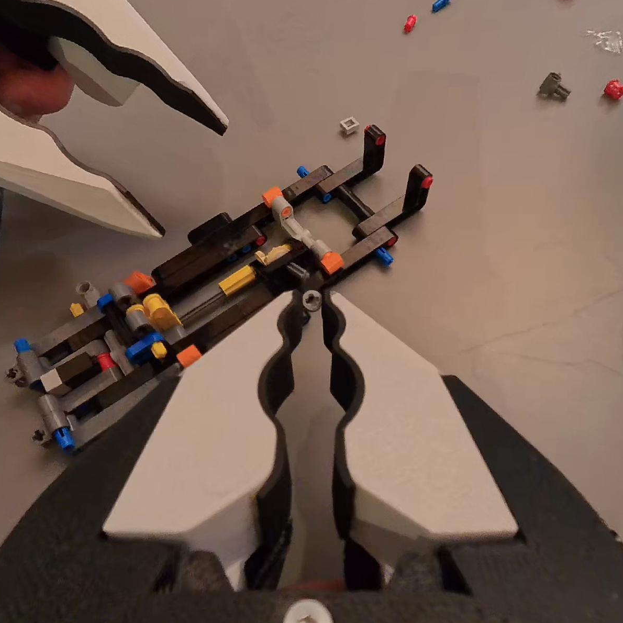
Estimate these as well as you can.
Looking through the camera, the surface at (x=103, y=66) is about 19.1 cm away.
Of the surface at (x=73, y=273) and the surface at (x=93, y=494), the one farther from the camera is the surface at (x=73, y=273).
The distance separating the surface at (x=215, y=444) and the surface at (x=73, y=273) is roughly 18.3 cm.
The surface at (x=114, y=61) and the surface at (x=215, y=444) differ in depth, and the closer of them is the surface at (x=215, y=444).
